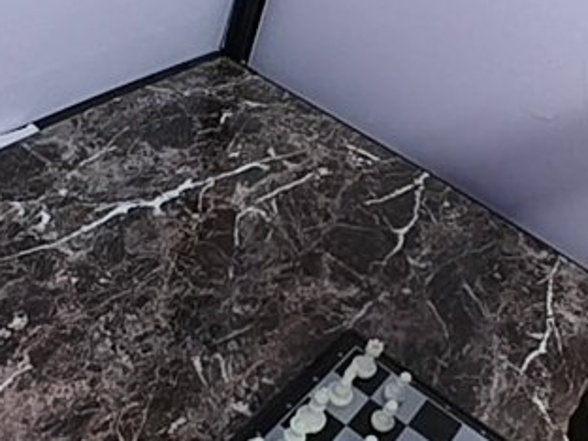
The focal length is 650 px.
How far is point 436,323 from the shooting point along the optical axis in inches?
20.72

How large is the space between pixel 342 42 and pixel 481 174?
0.239m

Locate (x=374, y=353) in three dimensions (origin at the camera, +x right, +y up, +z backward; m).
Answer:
(0.054, -0.090, -0.430)

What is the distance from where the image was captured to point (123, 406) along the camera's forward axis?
0.391 metres

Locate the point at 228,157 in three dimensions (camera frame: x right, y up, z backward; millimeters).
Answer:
(-64, 61, -629)

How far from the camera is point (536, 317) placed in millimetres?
569

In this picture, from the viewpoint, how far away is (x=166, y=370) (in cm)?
42.1

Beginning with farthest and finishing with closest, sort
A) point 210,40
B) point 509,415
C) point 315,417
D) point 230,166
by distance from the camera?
point 210,40 > point 230,166 > point 509,415 > point 315,417

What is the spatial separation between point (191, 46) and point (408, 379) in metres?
0.533

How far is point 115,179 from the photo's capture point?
1.823ft

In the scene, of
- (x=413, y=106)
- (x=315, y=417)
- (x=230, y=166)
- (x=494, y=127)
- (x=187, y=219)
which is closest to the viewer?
(x=315, y=417)

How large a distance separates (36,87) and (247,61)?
349 millimetres

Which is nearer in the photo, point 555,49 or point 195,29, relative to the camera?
point 555,49

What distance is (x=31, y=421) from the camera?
362 millimetres

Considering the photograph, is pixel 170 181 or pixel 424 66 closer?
pixel 170 181

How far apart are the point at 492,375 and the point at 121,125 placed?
0.416m

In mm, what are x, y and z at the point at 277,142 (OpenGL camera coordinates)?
(-17, 82, -677)

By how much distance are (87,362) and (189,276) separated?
0.116 metres

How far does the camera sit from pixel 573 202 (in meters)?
0.705

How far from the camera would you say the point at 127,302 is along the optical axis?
0.455m

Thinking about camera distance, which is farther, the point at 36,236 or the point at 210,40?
the point at 210,40

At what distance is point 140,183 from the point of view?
0.563 metres

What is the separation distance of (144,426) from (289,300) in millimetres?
164
